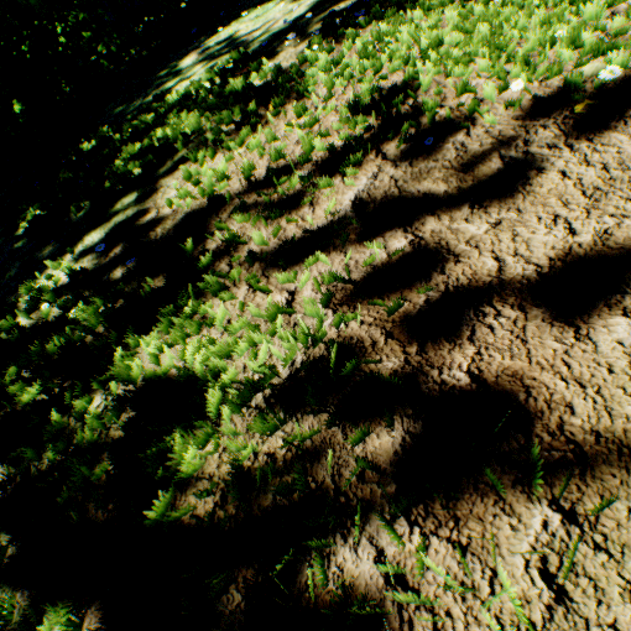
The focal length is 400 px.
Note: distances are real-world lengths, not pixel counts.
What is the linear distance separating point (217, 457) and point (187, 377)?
41 cm

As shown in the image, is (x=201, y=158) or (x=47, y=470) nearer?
(x=47, y=470)

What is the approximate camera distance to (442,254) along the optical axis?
1779 millimetres

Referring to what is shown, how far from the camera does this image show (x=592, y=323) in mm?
1313

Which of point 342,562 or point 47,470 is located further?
point 47,470

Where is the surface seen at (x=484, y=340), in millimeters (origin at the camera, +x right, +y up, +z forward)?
(635, -96, 1450)

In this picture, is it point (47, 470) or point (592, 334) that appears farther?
point (47, 470)

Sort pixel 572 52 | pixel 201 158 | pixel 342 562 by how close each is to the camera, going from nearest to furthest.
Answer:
pixel 342 562
pixel 572 52
pixel 201 158

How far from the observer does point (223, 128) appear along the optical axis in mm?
3522

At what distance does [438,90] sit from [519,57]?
1.50ft

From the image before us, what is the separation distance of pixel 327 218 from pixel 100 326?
1.51 m

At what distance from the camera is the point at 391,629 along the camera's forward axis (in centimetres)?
105

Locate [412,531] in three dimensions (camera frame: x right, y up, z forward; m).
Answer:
(0.30, -0.65, 1.17)

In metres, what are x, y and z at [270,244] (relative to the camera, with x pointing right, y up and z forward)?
(-0.26, 0.41, 2.33)

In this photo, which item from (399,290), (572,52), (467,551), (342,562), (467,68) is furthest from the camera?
(467,68)

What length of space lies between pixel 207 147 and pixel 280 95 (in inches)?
28.6

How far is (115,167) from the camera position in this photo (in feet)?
12.5

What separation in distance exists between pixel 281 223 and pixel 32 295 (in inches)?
78.3

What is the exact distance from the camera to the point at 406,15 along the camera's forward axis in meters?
3.27

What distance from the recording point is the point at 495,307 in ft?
4.96

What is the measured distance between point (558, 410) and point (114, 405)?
1.85 meters

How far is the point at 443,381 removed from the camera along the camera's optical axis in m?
1.42

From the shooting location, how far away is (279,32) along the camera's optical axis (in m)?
4.50
